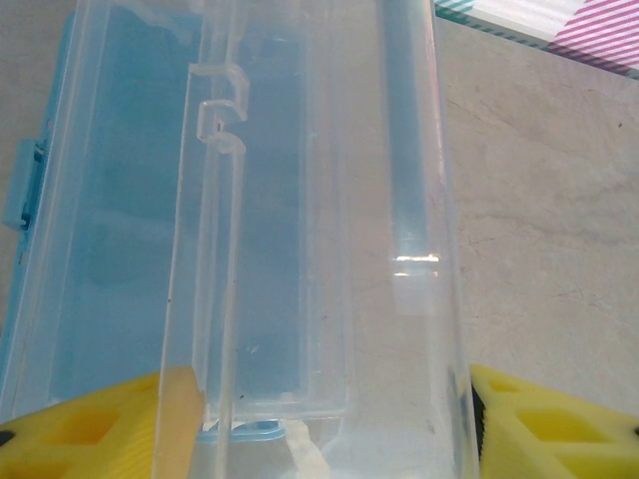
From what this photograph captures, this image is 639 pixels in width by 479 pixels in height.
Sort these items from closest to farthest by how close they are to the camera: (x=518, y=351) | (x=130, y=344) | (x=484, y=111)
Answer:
(x=130, y=344)
(x=518, y=351)
(x=484, y=111)

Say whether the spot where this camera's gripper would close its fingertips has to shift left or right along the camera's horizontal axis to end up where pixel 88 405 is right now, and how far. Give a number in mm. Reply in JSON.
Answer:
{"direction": "left", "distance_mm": 44}

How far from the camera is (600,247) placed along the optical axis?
1.087ft

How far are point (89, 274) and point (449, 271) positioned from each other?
0.26m

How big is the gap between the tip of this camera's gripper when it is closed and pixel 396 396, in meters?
0.20

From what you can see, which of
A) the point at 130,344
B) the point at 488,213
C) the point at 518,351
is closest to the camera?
the point at 130,344

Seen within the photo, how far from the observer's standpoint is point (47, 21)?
33.7 centimetres

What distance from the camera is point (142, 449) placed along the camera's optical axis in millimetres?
65

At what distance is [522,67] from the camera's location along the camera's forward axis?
37.5 centimetres

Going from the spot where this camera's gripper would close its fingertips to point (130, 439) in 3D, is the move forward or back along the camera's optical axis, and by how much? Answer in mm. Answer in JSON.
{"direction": "back", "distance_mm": 30}

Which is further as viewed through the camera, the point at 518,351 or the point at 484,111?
the point at 484,111

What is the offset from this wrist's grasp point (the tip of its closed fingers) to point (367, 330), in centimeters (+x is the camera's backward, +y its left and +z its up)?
(-18.5, -3.6, -2.9)

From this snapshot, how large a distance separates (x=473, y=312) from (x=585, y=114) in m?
0.23

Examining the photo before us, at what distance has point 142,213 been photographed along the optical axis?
0.28 meters

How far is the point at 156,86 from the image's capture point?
0.30 m

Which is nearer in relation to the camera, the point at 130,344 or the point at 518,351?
the point at 130,344

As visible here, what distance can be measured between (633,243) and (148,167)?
40.7cm

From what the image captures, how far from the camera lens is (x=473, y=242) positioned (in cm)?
32.0

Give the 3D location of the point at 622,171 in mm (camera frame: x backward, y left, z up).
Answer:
(-355, -281, 64)

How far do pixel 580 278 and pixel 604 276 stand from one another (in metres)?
0.02

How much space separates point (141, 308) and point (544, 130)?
0.37 metres

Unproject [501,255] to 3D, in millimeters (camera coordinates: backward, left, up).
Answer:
(-320, -153, -12)

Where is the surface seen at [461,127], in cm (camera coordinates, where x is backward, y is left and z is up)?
(-34.9, -13.1, 10.2)

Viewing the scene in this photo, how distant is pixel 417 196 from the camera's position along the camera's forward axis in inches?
12.59

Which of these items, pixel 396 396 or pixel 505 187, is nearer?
pixel 396 396

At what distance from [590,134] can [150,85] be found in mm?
390

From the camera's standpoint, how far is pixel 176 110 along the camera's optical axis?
0.996 feet
